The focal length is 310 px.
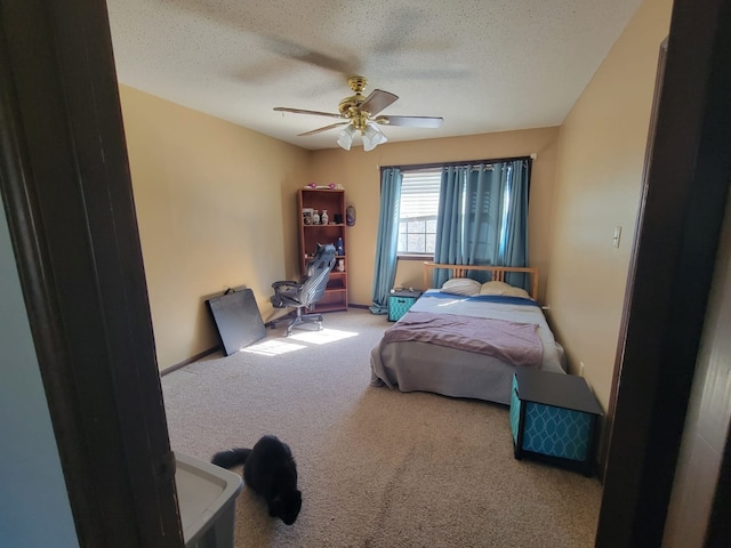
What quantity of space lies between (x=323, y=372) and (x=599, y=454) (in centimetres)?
207

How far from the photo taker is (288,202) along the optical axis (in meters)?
4.43

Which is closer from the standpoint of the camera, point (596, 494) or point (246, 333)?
point (596, 494)

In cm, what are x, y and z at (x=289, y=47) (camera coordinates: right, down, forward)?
(-48, -142, 193)

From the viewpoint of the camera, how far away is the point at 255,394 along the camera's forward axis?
8.33ft

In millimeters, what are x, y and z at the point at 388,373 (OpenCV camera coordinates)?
(199, 849, 2617)

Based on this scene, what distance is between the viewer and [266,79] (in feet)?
7.70

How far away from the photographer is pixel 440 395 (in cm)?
249

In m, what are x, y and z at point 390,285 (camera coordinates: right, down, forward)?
(0.36, 0.18, 4.55)

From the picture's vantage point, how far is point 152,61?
6.75 feet

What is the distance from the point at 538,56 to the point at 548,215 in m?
2.15

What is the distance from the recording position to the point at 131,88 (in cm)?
243

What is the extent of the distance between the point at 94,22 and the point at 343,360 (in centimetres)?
299

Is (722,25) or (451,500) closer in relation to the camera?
(722,25)

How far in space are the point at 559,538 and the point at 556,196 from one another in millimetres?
3252

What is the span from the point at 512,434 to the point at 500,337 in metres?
0.71

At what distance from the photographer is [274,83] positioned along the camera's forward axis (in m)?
2.42

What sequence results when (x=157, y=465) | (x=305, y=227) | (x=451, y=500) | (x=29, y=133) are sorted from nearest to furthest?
(x=29, y=133)
(x=157, y=465)
(x=451, y=500)
(x=305, y=227)

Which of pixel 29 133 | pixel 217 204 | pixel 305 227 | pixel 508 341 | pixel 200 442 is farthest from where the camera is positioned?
pixel 305 227

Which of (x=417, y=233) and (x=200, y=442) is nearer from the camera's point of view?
(x=200, y=442)

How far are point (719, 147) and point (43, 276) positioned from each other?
823 millimetres

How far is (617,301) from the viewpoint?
1.63m

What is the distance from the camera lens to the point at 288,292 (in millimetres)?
3918
